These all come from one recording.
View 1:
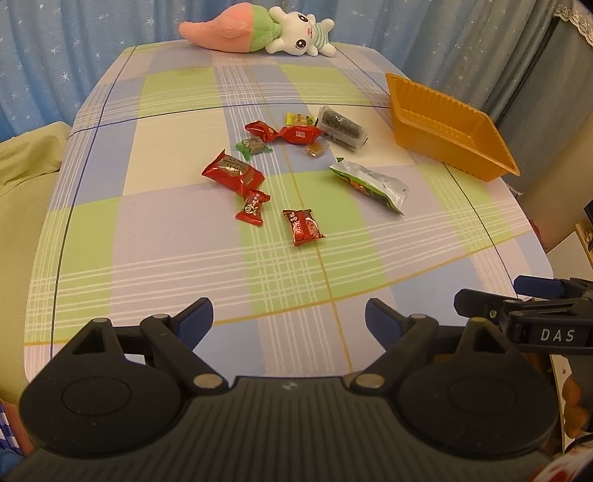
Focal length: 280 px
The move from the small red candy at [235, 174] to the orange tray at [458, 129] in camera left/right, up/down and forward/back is 452 mm right, 175 mm up and 212 mm forward.
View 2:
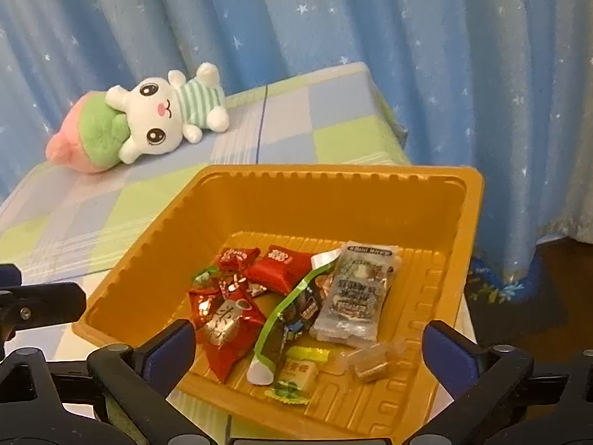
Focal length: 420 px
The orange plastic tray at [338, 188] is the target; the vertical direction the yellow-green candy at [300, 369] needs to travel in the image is up.
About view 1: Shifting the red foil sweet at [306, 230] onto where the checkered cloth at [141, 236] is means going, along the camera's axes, 183 mm left, 7 mm down and 20 mm back.
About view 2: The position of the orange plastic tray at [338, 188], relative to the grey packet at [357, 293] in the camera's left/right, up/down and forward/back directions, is 10 mm left, 79 mm up and 53 mm forward.
